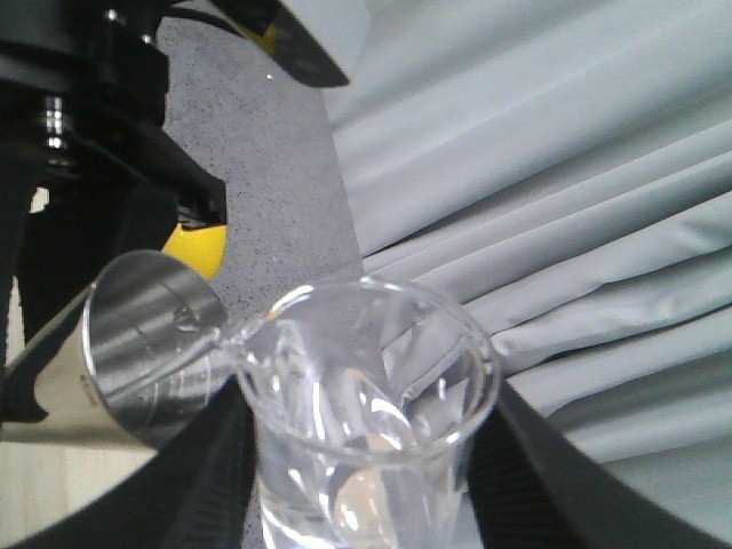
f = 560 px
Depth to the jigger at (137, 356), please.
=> About 13.5 centimeters from the camera.
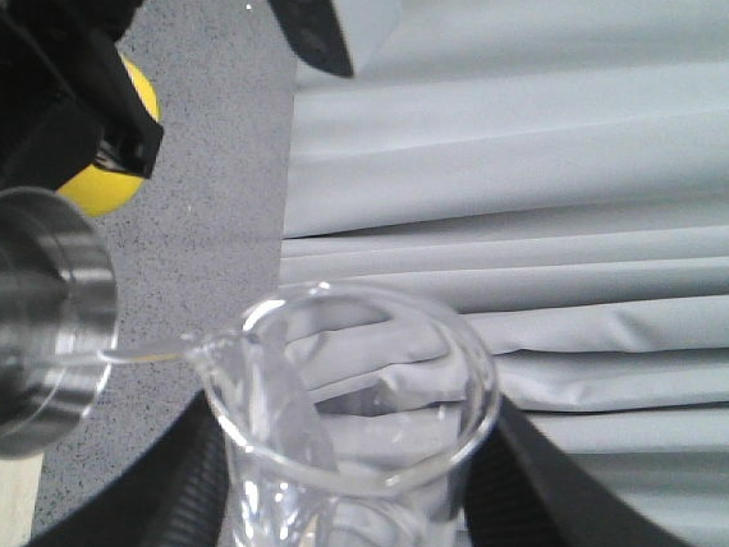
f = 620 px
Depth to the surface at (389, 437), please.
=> About 12.8 centimeters from the camera.
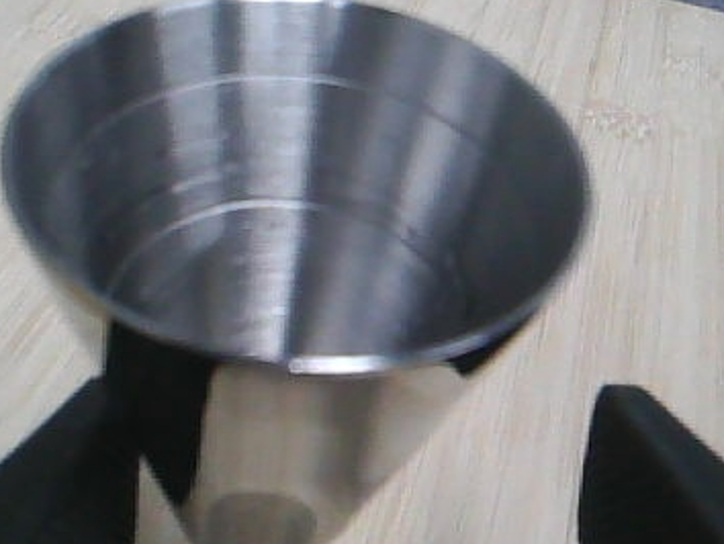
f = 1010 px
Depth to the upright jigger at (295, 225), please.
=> About 11.5 centimeters from the camera.
